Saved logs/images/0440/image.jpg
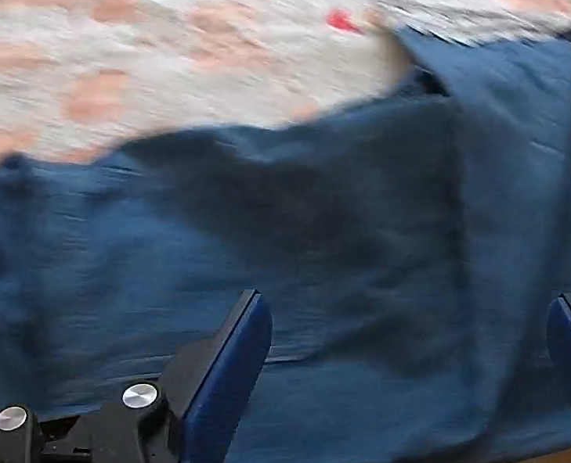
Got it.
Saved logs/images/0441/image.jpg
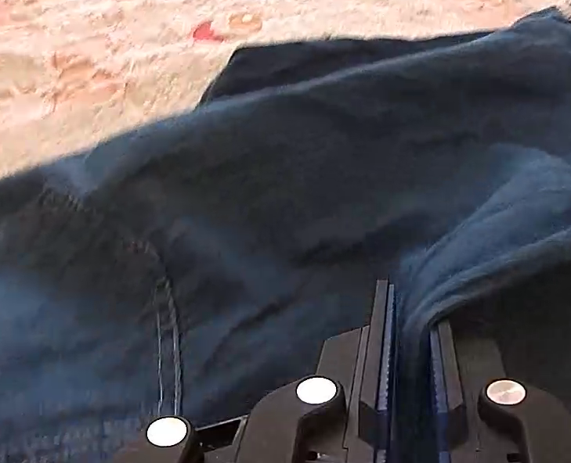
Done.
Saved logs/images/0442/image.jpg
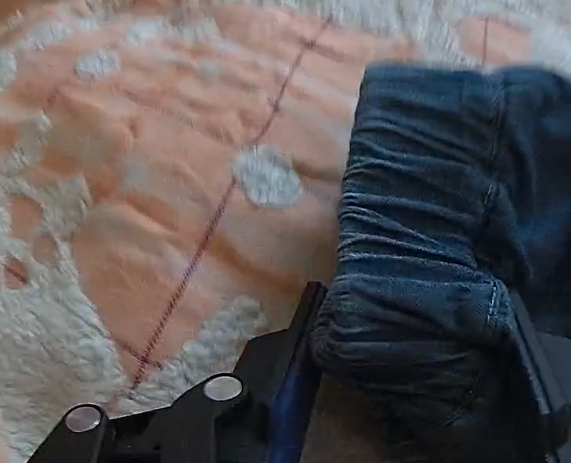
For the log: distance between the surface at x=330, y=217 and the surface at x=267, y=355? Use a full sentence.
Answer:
From the surface at x=330, y=217 to the surface at x=267, y=355 it is 6.8 cm.
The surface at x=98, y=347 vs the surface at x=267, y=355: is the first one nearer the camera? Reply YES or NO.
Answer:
NO
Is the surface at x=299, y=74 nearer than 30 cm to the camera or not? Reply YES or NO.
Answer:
YES
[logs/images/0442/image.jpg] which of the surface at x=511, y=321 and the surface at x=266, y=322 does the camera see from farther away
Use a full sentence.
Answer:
Comparing the surface at x=511, y=321 with the surface at x=266, y=322, the object at greater depth is the surface at x=266, y=322.
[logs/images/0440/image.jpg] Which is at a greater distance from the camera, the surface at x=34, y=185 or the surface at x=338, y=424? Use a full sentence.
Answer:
Depth comparison of the surface at x=34, y=185 and the surface at x=338, y=424: the farther is the surface at x=34, y=185.
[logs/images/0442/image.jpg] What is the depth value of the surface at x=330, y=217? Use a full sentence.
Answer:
By my estimate, the surface at x=330, y=217 is 15.1 cm from the camera.
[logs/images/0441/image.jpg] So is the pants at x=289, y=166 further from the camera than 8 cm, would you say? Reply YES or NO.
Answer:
YES
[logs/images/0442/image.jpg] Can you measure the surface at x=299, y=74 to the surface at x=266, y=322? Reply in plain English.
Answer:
Straight-line distance, the surface at x=299, y=74 to the surface at x=266, y=322: 10.4 cm.
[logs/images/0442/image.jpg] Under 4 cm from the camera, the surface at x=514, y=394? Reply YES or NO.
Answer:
NO
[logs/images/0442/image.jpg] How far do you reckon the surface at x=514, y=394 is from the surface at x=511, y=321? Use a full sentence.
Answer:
A string stretched from the surface at x=514, y=394 to the surface at x=511, y=321 would measure 1.5 cm.
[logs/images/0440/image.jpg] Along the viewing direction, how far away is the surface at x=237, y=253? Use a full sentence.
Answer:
From the lens, the surface at x=237, y=253 is about 19.3 cm away.
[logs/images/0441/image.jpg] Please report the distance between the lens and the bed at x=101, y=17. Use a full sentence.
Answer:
The depth at the bed at x=101, y=17 is 34.3 cm.
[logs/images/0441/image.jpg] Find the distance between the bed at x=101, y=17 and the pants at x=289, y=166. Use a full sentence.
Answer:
The bed at x=101, y=17 and the pants at x=289, y=166 sit about 27.7 cm from each other.
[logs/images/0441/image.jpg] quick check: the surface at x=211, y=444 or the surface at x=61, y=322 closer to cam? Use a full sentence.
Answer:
The nearer to the camera, of the surface at x=211, y=444 and the surface at x=61, y=322, is the surface at x=211, y=444.
